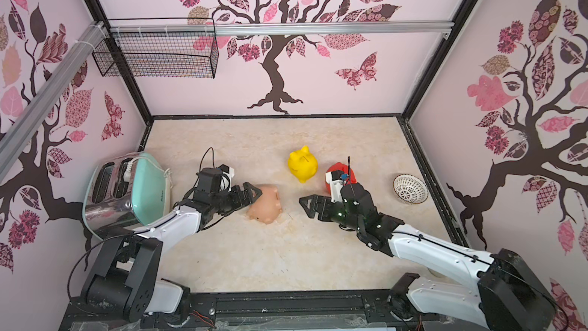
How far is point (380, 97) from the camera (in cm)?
123.4
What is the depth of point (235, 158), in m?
1.095
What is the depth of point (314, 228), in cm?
91.1
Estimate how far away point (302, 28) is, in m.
0.961
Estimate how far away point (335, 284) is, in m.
0.801
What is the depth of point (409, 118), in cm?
126.9
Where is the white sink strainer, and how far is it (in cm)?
(411, 189), 97.7 cm
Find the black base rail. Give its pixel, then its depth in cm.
(358, 312), 75.5 cm
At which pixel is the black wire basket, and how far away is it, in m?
(147, 55), 1.233 m
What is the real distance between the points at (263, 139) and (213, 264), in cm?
52.5
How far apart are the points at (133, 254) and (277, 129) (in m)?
0.814
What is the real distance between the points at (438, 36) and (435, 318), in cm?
92.4
